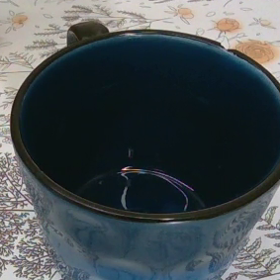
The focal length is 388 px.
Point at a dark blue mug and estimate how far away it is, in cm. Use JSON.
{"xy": [150, 219], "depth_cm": 9.6}
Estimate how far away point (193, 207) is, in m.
0.186
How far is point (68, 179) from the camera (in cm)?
18.1
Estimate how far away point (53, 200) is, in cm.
10.4
